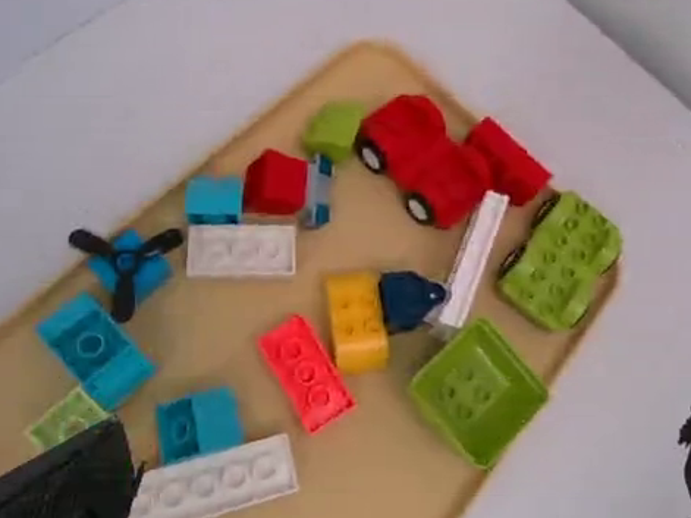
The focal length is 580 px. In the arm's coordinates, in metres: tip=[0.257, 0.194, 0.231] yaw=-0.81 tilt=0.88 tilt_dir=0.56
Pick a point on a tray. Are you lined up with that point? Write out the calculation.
Tray: pixel (385, 484)
Going straight down, the gripper lands at: (304, 476)
Error right in the picture ≈ 0.049 m
Error up in the picture ≈ -0.005 m
Picture right, in the arm's axes = (cos(yaw), sin(yaw)) = (cos(-0.81), sin(-0.81)) = (0.689, -0.724)
Picture up, in the arm's axes = (-sin(yaw), cos(yaw)) = (0.724, 0.689)
Move = error right × picture right + error up × picture up = 0.049 × (0.689, -0.724) + (-0.005) × (0.724, 0.689) = (0.030, -0.039) m
Target = tip + move = (0.257, 0.194) + (0.030, -0.039) = (0.287, 0.155) m
Length of the move = √(0.030² + (-0.039)²) = 0.049 m
Lined up (within 0.02 m)? 0.049 ≥ 0.02, so no
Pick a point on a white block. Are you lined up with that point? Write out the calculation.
White block: pixel (198, 489)
Going straight down, the gripper lands at: (304, 476)
Error right in the picture ≈ -0.056 m
Error up in the picture ≈ -0.007 m
Picture right, in the arm's axes = (cos(yaw), sin(yaw)) = (cos(-0.81), sin(-0.81)) = (0.689, -0.724)
Picture up, in the arm's axes = (-sin(yaw), cos(yaw)) = (0.724, 0.689)
Move = error right × picture right + error up × picture up = -0.056 × (0.689, -0.724) + (-0.007) × (0.724, 0.689) = (-0.044, 0.036) m
Target = tip + move = (0.257, 0.194) + (-0.044, 0.036) = (0.213, 0.230) m
Length of the move = √((-0.044)² + 0.036²) = 0.057 m
Lined up (within 0.02 m)? 0.057 ≥ 0.02, so no
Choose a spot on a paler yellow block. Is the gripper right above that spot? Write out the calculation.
Paler yellow block: pixel (358, 332)
Going straight down, the gripper lands at: (304, 476)
Error right in the picture ≈ 0.027 m
Error up in the picture ≈ 0.081 m
Picture right, in the arm's axes = (cos(yaw), sin(yaw)) = (cos(-0.81), sin(-0.81)) = (0.689, -0.724)
Picture up, in the arm's axes = (-sin(yaw), cos(yaw)) = (0.724, 0.689)
Move = error right × picture right + error up × picture up = 0.027 × (0.689, -0.724) + 0.081 × (0.724, 0.689) = (0.077, 0.036) m
Target = tip + move = (0.257, 0.194) + (0.077, 0.036) = (0.334, 0.230) m
Length of the move = √(0.077² + 0.036²) = 0.085 m
Lined up (within 0.02 m)? 0.085 ≥ 0.02, so no
